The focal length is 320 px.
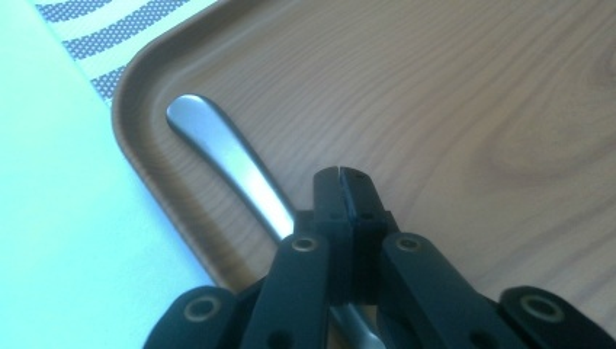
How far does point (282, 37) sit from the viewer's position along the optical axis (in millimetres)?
134

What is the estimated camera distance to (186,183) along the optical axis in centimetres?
11.6

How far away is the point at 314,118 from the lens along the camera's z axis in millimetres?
125

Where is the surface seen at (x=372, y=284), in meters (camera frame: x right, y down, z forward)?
(0.016, 0.027, 0.079)

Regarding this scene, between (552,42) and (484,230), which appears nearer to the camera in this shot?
(484,230)

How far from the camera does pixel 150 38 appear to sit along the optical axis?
13.7cm

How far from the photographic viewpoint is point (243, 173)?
0.370ft

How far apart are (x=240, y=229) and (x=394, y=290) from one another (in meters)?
0.06

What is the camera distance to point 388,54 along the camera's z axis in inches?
5.28

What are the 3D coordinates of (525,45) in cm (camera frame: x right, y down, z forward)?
(9.6, -5.7, 13.8)

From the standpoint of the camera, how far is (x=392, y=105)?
0.419ft

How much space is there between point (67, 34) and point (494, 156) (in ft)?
0.61

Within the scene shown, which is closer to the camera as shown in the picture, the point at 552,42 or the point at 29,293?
the point at 29,293

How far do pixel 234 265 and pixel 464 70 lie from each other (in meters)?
0.12

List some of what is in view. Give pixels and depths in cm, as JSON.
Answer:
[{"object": "utensil", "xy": [231, 165], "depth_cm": 11.4}, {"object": "tray", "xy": [472, 109], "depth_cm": 12.8}]

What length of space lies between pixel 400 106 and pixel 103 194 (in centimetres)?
12.0

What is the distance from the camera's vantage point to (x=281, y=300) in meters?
0.06

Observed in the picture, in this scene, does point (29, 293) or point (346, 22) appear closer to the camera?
point (29, 293)
